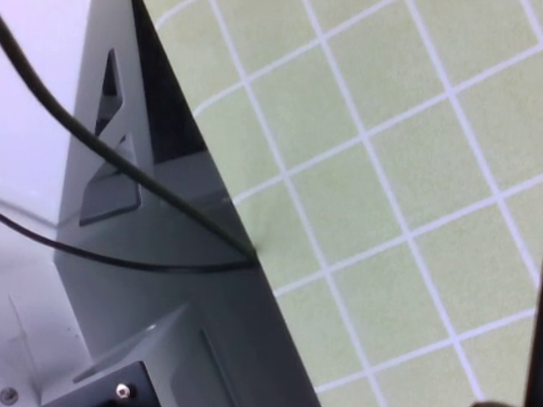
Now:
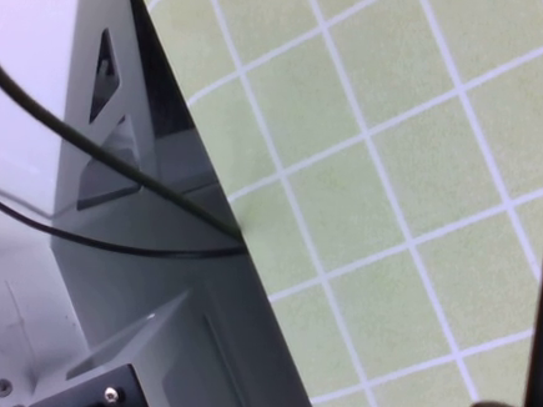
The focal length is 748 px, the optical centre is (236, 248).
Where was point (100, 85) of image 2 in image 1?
[103, 105]
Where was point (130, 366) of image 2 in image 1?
[141, 363]
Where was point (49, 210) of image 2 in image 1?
[54, 219]
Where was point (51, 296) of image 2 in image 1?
[54, 309]
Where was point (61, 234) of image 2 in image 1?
[65, 248]
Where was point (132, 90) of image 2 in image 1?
[134, 109]
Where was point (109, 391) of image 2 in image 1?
[121, 387]
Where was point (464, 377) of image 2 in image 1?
[462, 360]
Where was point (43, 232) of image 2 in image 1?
[46, 246]
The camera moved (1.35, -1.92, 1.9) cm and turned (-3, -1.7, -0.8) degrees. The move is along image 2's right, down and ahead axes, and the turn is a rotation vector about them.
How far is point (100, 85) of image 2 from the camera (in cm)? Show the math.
Same point in image 1: (103, 105)
Lens distortion: small
Without the rotation = (103, 105) rotated by (3, 1.7, 0.8) degrees = (127, 63)
Shift in x = 127 - 100 = 27 px
Pixels from centre = 127 - 236 = -109 px
Depth = (focal length · move right - pixels from centre · move ahead) / shift = (748 · 1.35 - (-109) · 1.9) / 27 = (1009.8 - (-207.1)) / 27 = 1216.9 / 27 = 45.1 cm
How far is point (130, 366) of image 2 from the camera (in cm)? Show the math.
Same point in image 1: (141, 363)
Lens distortion: small
Without the rotation = (141, 363) rotated by (3, 1.7, 0.8) degrees = (163, 322)
Shift in y = 322 - 366 = -44 px
Pixels from centre = 322 - 248 = 74 px
Depth = (focal length · move down - pixels from centre · move ahead) / shift = (748 · (-1.92) - 74 · 1.9) / (-44) = (-1436.16 - 140.6) / (-44) = -1576.76 / (-44) = 35.8 cm
